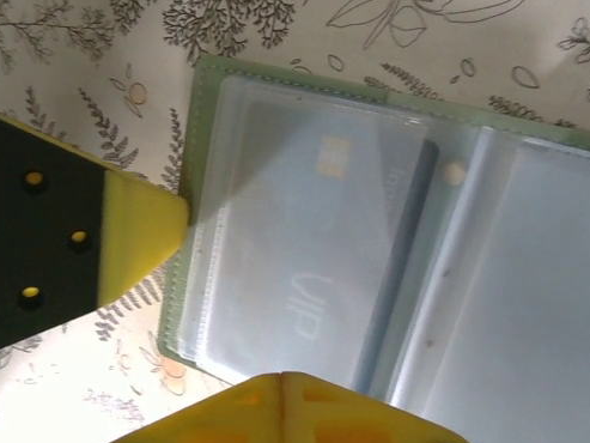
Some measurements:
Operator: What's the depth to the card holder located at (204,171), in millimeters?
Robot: 145 millimeters
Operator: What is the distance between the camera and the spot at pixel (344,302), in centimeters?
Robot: 13.2 centimeters
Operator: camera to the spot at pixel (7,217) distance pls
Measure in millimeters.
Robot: 100 millimeters
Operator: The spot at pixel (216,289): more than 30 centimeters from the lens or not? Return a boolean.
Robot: false
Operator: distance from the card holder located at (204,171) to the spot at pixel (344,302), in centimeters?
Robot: 5.8 centimeters
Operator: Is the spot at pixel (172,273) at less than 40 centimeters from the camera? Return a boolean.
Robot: true
